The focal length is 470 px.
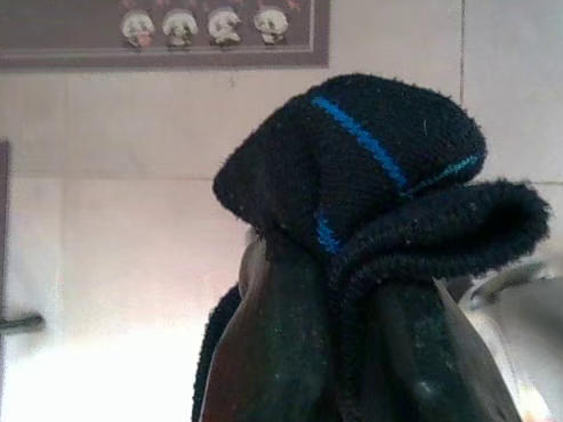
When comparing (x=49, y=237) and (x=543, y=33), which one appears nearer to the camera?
(x=543, y=33)

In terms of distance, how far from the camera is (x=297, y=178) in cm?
7.9

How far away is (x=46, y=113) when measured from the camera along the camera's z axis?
0.69 metres

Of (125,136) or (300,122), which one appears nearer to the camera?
(300,122)

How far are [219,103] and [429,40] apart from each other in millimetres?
295

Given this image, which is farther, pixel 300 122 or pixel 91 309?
pixel 91 309

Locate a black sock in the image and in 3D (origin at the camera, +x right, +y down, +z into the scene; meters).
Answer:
[364, 179], at (0.013, -0.005, 0.069)

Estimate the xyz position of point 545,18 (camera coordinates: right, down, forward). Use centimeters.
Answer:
(34.1, -24.9, 57.4)

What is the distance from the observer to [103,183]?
0.68 metres

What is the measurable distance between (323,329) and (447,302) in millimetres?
18

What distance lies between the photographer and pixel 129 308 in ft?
2.23

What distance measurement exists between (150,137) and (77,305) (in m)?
0.27

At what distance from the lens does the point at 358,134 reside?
72mm

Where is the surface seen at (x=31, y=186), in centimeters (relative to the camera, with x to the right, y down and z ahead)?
(-37.0, -3.7, 70.2)

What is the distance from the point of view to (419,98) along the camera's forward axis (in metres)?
0.08

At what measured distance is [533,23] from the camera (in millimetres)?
576

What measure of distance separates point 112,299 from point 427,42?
56.7cm

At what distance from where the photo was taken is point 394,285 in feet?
0.21
